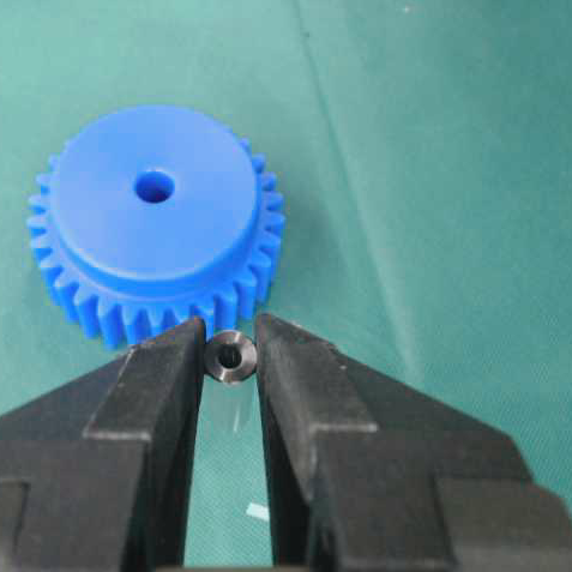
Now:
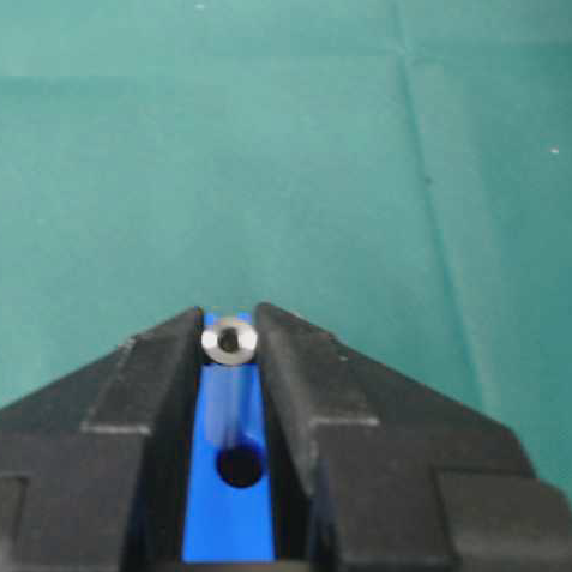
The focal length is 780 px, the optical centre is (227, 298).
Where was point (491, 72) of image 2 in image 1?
out of view
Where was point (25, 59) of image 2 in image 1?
out of view
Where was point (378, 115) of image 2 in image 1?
out of view
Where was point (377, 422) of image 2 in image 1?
on the gripper
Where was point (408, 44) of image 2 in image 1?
out of view
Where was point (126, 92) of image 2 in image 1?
out of view
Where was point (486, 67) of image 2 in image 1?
out of view
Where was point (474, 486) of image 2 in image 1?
on the gripper
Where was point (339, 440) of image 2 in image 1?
on the gripper
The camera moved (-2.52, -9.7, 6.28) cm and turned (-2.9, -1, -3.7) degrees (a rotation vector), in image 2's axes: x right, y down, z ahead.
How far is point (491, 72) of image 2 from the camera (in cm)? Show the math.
Same point in image 1: out of view, so can't triangulate
Depth by eye ≈ 27.1 cm
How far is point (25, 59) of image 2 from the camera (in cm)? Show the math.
Same point in image 1: out of view, so can't triangulate
Depth by eye ≈ 27.1 cm
